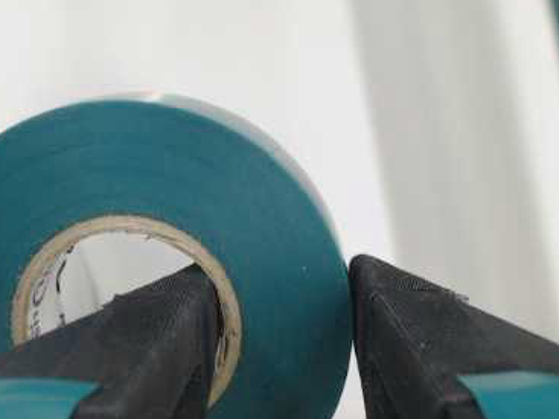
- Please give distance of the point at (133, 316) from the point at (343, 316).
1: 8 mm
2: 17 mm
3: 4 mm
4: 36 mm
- 4
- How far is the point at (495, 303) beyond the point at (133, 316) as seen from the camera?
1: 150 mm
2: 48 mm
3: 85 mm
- 3
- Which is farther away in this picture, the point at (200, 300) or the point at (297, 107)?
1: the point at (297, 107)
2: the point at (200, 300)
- 1
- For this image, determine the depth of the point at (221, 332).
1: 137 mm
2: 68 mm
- 1
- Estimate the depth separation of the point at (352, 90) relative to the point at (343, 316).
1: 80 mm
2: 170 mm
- 1
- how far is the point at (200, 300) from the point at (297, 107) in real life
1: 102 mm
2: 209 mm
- 1
